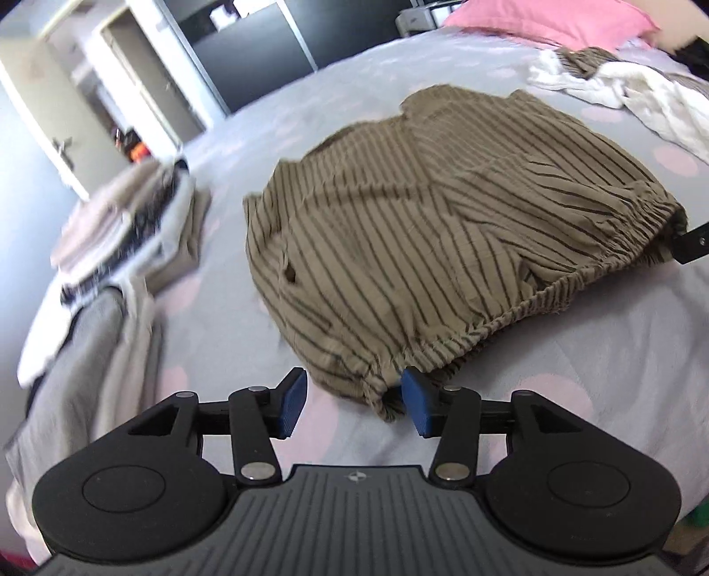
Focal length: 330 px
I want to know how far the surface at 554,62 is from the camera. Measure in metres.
0.415m
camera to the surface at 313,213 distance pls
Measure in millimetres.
307mm
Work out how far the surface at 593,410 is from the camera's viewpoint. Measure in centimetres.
16.2cm
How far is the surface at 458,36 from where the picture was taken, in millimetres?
922mm
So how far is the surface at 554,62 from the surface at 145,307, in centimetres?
76.5cm
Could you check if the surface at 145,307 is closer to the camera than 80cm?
yes
